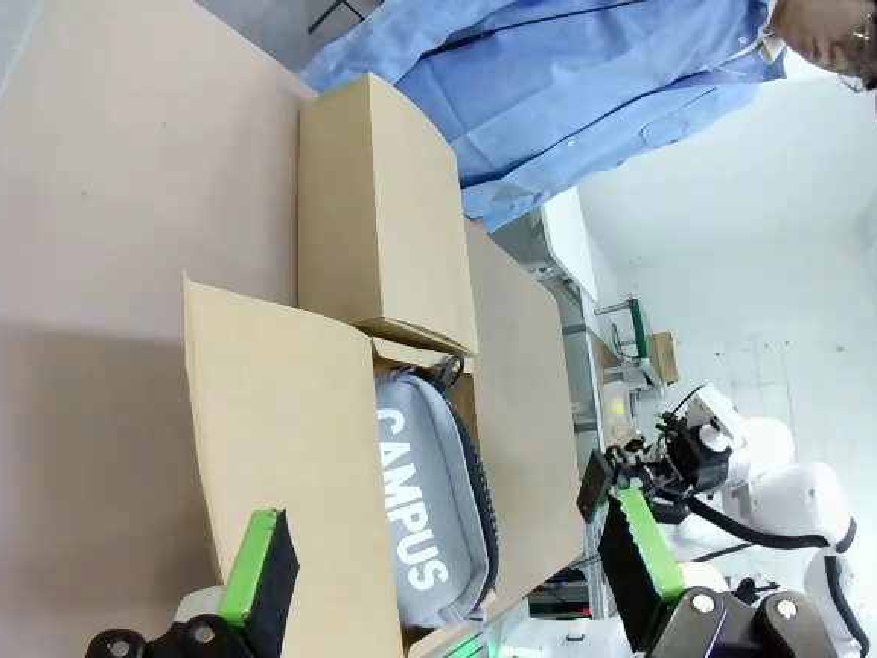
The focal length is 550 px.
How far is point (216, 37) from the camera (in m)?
0.40
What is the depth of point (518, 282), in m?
1.01
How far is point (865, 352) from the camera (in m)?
2.43
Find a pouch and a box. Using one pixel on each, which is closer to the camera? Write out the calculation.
Pouch: pixel (424, 509), depth ≈ 40.4 cm
Box: pixel (262, 440), depth ≈ 24.4 cm
Compare the depths: 24.4 < 40.4
Closer to the camera: box
